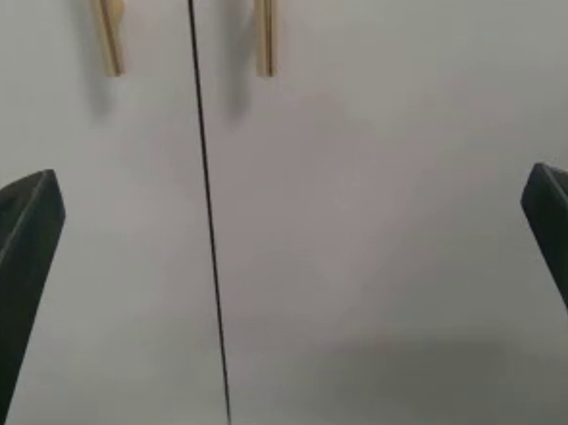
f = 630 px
Please give distance of the surface at (108,0) from the surface at (393,320).
32.1 cm
Which is nearer in depth, the surface at (108,0) or the surface at (543,141)?
The surface at (108,0)
Quick one: depth of the surface at (461,83)?
34.6 cm
the surface at (457,343) vs the surface at (284,189), which is further away
The surface at (457,343)
i need the depth for the surface at (393,320)
49.7 cm
Can you tell how far the surface at (210,245) is from the camera?
42.9 cm
Distance between the surface at (210,245) and the surface at (457,343) please
22.8 cm
